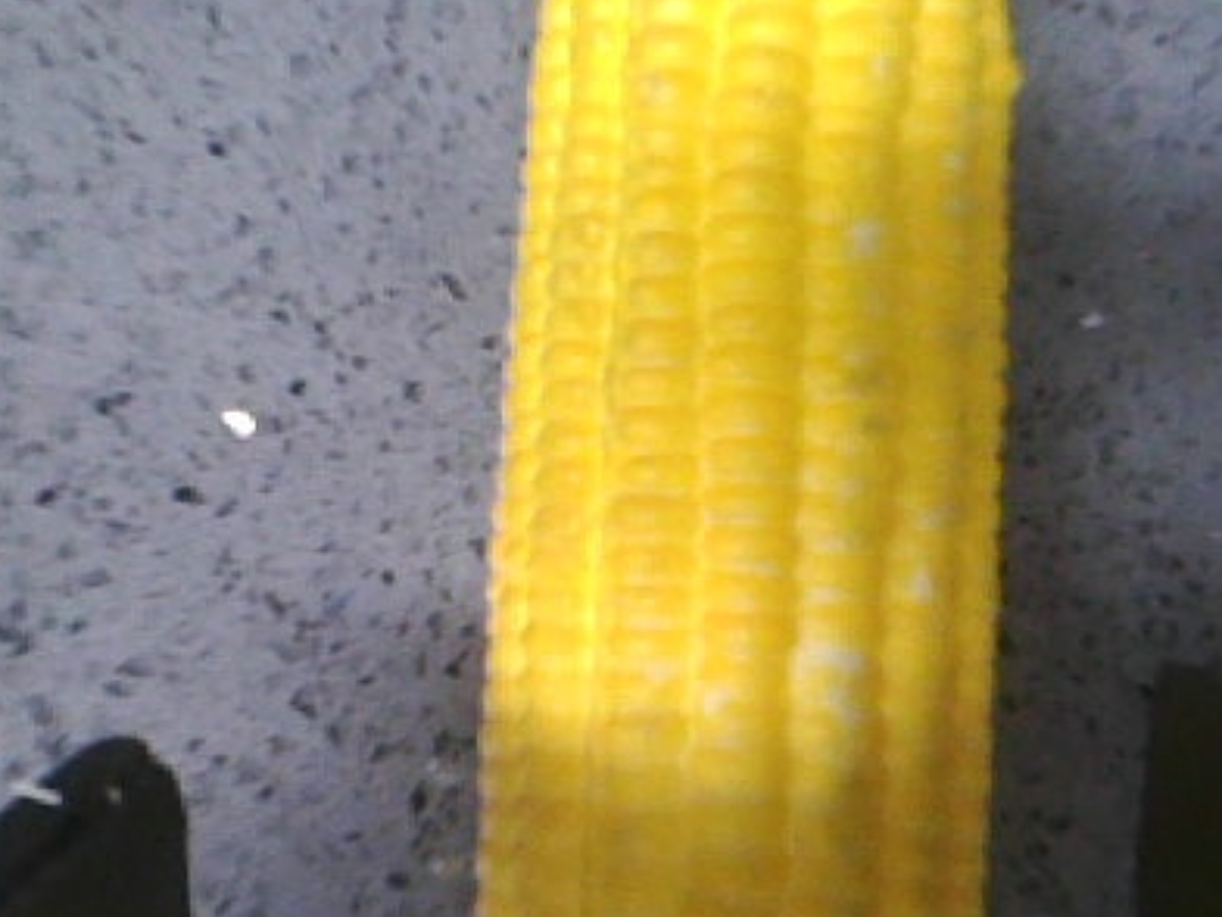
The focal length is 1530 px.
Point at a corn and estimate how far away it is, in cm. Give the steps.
Pixel: (734, 743)
Opposite edges: (504, 491), (996, 512)
Size in the image = √((996 − 504)² + (512 − 491)²) = 492 px
Actual size ≈ 4.5 cm
Depth = focal length × actual size / size in the image = 1530 × 4.5 / 492 = 14.0 cm
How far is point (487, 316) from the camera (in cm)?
18.1
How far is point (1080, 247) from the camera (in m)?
0.184
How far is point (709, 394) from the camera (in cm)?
13.3
